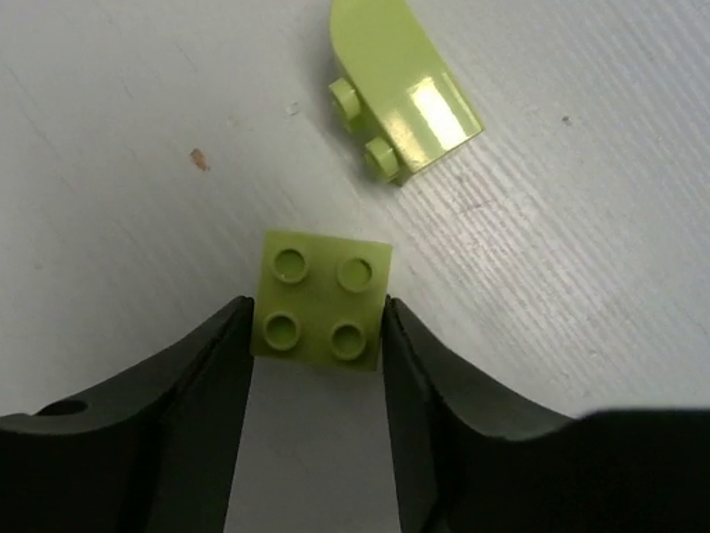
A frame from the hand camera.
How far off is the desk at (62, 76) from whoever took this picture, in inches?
About 5.8 inches.
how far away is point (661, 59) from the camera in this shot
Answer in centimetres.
About 14.8 centimetres.
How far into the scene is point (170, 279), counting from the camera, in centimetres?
About 15.0 centimetres.
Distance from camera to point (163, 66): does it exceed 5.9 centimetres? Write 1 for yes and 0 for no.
1
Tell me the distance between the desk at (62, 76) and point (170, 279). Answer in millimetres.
About 64 millimetres.
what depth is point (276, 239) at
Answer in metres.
About 0.132 metres.
